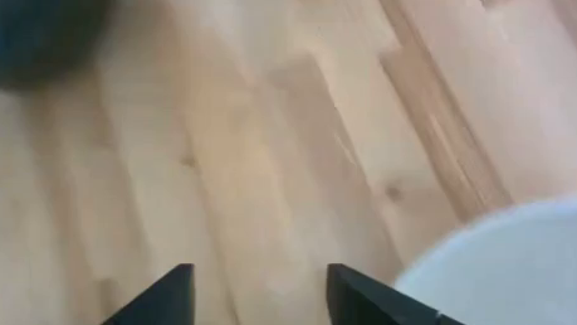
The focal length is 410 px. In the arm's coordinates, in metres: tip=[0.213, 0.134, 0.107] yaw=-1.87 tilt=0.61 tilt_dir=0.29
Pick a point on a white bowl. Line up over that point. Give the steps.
White bowl: pixel (536, 289)
Where the gripper would land: (331, 274)
Error right in the picture ≈ 0.091 m
Error up in the picture ≈ -0.006 m
Picture right, in the arm's axes = (cos(yaw), sin(yaw)) = (cos(-1.87), sin(-1.87)) = (-0.295, -0.956)
Picture up, in the arm's axes = (-sin(yaw), cos(yaw)) = (0.956, -0.295)
Move = error right · picture right + error up · picture up = 0.091 · (-0.295, -0.956) + (-0.006) · (0.956, -0.295) = (-0.033, -0.085) m
Goal = tip + move = (0.213, 0.134) + (-0.033, -0.085) = (0.180, 0.049) m
Distance to move = √((-0.033)² + (-0.085)²) = 0.091 m
Lined up before moving (within 0.02 m)? 0.091 ≥ 0.02, so no
